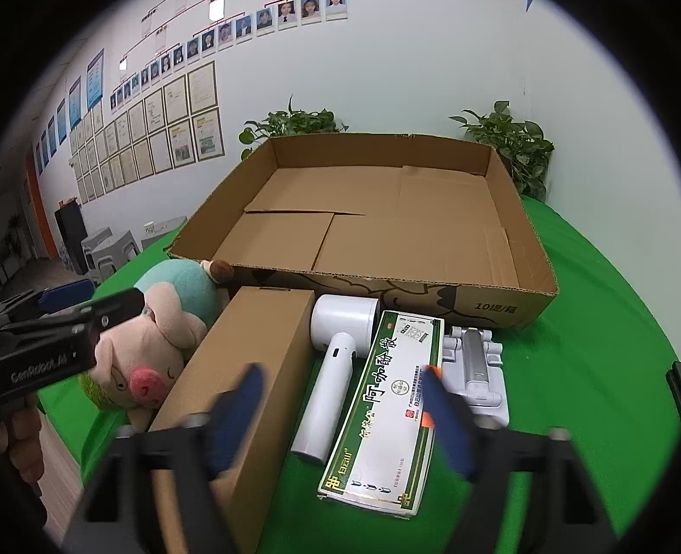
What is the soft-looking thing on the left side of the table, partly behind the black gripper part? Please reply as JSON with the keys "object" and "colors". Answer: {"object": "plush pig toy", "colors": ["pink", "teal", "green"]}
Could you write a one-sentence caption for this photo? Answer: An open cardboard box and an assortment of items sit on a green-covered table in a room with framed papers on the wall.
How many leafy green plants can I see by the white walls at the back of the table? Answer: Two plants
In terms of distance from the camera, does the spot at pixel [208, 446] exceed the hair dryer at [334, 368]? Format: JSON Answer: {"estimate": false}
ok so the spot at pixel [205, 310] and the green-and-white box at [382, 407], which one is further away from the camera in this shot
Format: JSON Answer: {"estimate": "spot at pixel [205, 310]"}
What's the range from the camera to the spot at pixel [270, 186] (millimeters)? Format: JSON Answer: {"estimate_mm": 481}
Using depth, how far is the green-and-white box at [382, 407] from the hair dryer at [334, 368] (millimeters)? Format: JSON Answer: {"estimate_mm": 49}
